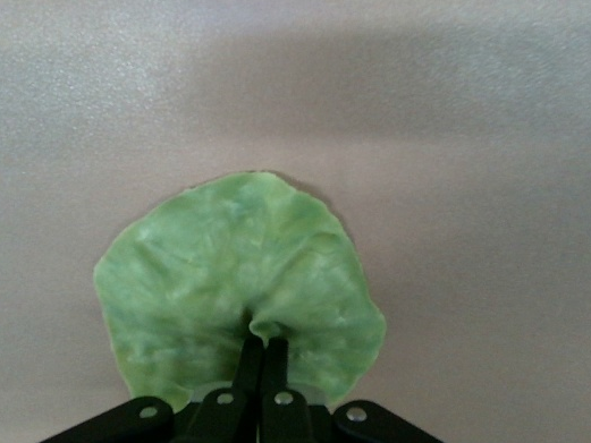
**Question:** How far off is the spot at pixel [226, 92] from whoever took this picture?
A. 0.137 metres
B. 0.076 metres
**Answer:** A

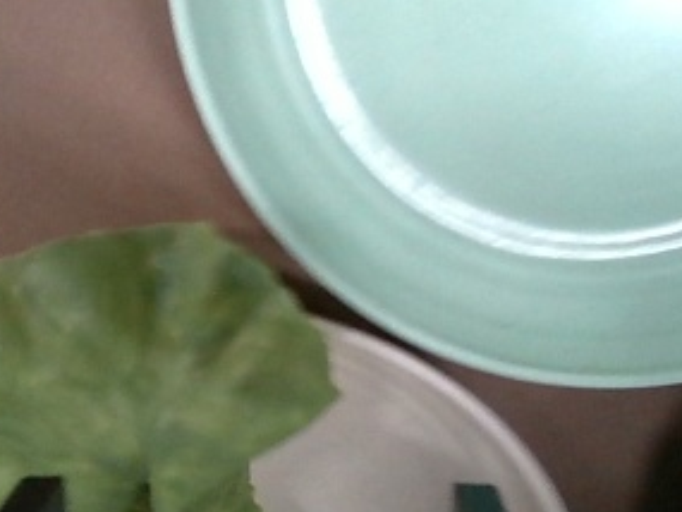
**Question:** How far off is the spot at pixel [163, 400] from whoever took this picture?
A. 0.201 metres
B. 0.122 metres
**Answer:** A

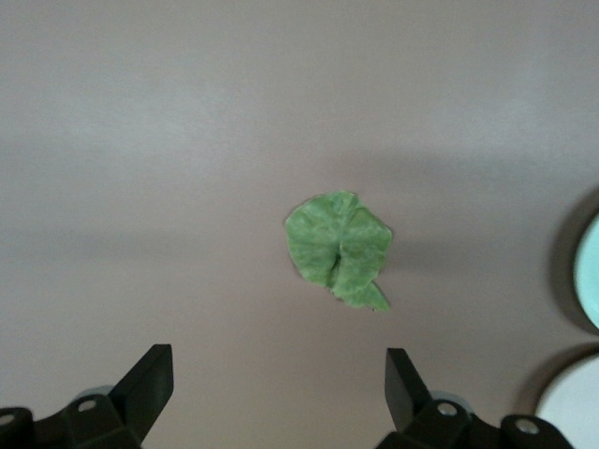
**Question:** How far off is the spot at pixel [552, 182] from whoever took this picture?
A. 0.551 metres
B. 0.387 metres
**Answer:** B

